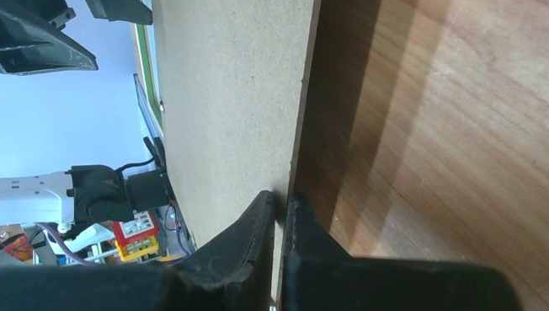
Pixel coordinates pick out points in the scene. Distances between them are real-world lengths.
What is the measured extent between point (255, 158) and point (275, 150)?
2.4 centimetres

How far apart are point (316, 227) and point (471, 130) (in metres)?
0.049

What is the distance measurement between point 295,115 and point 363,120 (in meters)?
0.026

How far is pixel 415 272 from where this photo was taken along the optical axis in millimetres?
33

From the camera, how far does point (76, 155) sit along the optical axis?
85.6 centimetres

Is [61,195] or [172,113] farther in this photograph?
[61,195]

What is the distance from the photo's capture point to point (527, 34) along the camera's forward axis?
2.90 inches

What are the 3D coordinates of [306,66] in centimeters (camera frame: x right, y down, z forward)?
(1.0, -2.8, 11.4)

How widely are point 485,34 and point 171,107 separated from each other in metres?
0.300

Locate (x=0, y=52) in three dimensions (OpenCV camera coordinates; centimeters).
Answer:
(-22.5, -8.5, 30.6)

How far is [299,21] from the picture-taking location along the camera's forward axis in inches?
4.41

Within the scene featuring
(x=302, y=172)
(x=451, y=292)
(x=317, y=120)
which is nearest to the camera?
(x=451, y=292)

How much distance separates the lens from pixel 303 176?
18.4 centimetres

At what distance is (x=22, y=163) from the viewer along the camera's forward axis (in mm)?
811

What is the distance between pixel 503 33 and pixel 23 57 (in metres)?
0.361

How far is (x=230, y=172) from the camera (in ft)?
0.690

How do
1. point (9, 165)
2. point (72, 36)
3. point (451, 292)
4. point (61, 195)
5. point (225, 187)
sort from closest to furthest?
point (451, 292), point (225, 187), point (61, 195), point (72, 36), point (9, 165)

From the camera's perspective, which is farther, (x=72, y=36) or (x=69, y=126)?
(x=69, y=126)

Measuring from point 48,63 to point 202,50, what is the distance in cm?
18.2

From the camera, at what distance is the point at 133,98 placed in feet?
2.717

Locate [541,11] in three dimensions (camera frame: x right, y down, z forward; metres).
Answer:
(0.055, -0.029, 0.070)

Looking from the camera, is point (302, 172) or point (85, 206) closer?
point (302, 172)

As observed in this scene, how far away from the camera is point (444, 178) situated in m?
0.103
